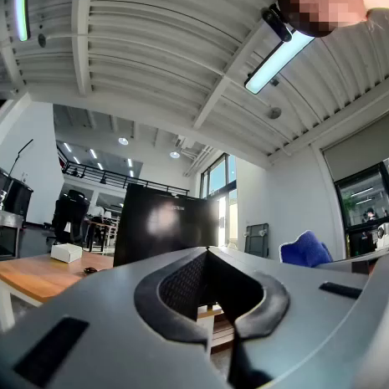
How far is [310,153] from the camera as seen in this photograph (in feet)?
5.733

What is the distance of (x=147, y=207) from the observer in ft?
1.549

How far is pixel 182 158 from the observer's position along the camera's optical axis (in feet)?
21.586

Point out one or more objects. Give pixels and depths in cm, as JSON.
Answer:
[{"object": "fridge", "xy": [165, 224], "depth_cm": 47.9}]

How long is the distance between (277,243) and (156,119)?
3.127 meters

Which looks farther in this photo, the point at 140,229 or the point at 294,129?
the point at 294,129

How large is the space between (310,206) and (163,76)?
120.70 inches

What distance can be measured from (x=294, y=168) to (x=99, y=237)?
18.831 ft

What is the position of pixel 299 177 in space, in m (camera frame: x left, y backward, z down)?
(-1.993, -1.923, -0.295)

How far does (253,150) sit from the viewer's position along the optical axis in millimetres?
2429

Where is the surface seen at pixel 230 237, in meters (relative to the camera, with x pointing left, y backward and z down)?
(-1.154, -3.929, 1.437)

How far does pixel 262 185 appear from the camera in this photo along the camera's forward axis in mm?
2735

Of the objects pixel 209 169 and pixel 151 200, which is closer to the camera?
pixel 151 200

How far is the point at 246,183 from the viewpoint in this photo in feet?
10.658

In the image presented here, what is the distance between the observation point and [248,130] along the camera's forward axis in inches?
81.32

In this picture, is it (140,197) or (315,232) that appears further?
(315,232)

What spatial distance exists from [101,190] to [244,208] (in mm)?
5628

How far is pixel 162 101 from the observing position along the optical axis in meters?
1.684
